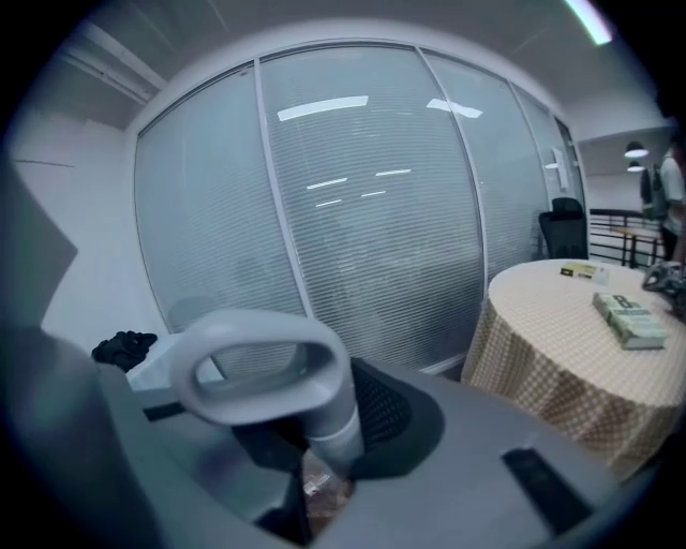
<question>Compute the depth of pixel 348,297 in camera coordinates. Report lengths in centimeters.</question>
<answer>81.3 centimeters</answer>
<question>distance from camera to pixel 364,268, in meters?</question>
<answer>0.788 meters</answer>
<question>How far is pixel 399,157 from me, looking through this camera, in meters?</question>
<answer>0.680 meters</answer>
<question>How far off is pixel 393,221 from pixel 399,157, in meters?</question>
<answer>0.335 meters</answer>
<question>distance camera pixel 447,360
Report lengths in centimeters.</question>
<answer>97.1 centimeters</answer>
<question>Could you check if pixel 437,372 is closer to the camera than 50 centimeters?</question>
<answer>no</answer>
